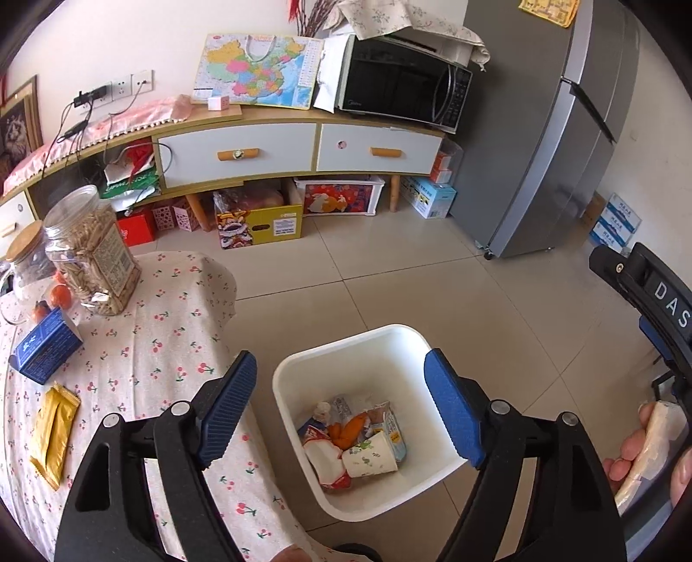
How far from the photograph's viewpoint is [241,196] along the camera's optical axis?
837 millimetres

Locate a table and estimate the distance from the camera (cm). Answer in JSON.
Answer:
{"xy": [181, 328], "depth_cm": 27.2}

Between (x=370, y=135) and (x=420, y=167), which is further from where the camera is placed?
(x=420, y=167)

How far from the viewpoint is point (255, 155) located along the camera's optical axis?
0.687 m

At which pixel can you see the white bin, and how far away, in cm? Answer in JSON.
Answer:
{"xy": [346, 342], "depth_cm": 35.6}

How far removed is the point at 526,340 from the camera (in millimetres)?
743

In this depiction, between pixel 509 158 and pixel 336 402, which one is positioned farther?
pixel 509 158

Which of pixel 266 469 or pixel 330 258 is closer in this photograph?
pixel 266 469

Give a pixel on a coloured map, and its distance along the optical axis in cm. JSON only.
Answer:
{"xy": [259, 71], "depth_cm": 63.9}

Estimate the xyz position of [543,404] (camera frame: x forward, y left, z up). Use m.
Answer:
(0.579, -0.623, -0.362)

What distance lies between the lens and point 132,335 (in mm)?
245

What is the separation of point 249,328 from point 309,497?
16.93 inches

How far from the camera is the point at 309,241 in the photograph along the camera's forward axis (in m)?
0.892

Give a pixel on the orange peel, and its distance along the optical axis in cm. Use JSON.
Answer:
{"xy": [348, 430], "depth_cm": 43.4}

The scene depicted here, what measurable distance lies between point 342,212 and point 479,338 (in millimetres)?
681

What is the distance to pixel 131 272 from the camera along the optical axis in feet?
0.917

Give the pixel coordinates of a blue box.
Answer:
(45, 345)

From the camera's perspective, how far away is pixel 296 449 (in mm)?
249

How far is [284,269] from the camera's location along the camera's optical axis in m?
0.793

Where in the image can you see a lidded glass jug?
(26, 264)

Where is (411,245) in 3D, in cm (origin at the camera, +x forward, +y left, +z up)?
(97.0, -26.8, 15.2)

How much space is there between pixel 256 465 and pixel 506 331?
33.39 inches

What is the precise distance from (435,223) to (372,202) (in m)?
0.311
